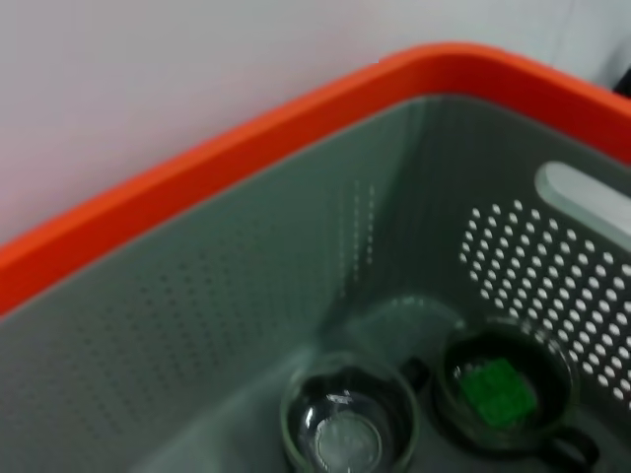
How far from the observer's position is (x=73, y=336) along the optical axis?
0.25 m

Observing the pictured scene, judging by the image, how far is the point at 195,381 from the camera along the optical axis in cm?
33.6

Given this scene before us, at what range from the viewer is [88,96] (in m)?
0.22

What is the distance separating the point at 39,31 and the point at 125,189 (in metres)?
0.06

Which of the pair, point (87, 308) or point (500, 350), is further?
point (500, 350)

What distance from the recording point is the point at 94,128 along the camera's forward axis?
23.1 cm

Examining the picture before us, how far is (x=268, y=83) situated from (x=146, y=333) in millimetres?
129

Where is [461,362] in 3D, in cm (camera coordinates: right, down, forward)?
(9.2, 7.3, 36.1)

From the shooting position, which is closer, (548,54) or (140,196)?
(140,196)

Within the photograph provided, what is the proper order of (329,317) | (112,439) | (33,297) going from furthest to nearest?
(329,317)
(112,439)
(33,297)

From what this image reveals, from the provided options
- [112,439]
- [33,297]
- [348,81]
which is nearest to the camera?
[33,297]

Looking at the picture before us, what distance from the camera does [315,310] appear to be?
371 mm

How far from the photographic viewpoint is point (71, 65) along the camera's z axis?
0.21m

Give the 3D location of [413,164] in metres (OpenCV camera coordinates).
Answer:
(0.056, -0.041, 0.320)

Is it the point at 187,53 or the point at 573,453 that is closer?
the point at 187,53

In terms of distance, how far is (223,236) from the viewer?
273 millimetres

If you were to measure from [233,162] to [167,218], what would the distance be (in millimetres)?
36

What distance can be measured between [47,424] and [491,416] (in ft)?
0.76

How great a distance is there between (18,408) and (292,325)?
15.8 cm

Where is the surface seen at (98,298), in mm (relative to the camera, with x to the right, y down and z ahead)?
(-86, 24, 247)

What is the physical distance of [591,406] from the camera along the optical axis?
354 millimetres

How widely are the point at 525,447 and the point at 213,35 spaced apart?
0.836 feet

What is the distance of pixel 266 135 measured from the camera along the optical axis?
0.25 metres
